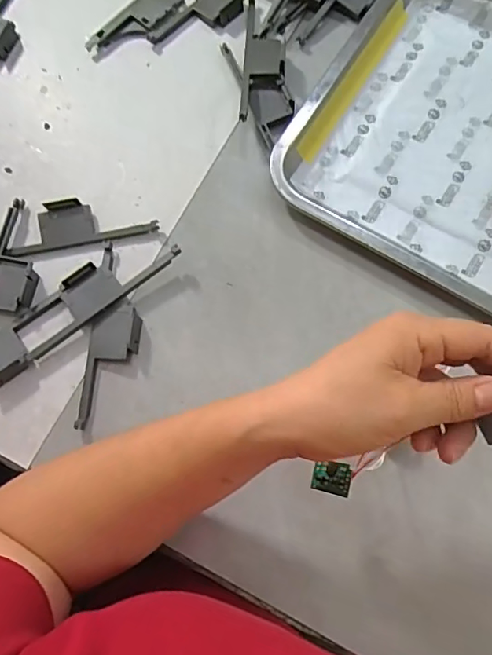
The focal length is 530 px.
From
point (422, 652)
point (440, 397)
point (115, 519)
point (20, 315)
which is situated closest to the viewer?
point (440, 397)

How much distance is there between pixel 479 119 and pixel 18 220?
38.3 cm

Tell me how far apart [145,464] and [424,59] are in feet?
1.330

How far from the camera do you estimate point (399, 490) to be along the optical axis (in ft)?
1.164

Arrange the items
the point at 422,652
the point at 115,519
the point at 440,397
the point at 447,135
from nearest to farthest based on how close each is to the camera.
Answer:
the point at 440,397 < the point at 115,519 < the point at 422,652 < the point at 447,135

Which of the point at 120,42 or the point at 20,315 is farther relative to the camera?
the point at 120,42

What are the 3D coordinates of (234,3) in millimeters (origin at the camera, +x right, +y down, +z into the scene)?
(-10, -286, 464)

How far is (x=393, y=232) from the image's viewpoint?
1.338 ft

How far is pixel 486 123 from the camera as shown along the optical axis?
43.3cm

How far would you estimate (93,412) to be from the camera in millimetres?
376

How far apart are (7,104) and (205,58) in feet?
0.573

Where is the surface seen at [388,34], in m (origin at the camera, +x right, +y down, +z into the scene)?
(0.123, -0.253, 0.455)

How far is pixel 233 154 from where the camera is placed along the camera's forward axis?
0.431 meters

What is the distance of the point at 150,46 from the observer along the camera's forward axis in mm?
466

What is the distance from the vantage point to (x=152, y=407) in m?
0.378

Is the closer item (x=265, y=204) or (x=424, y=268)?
(x=424, y=268)

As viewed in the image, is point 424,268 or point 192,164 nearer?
point 424,268

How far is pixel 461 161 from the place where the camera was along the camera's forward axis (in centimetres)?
42.2

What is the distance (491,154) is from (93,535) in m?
0.402

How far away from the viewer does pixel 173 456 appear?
26.9 centimetres

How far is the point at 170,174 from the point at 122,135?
60mm

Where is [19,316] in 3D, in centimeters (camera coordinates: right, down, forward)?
(-16.8, -0.8, 39.0)

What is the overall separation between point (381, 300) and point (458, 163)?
13.4 centimetres
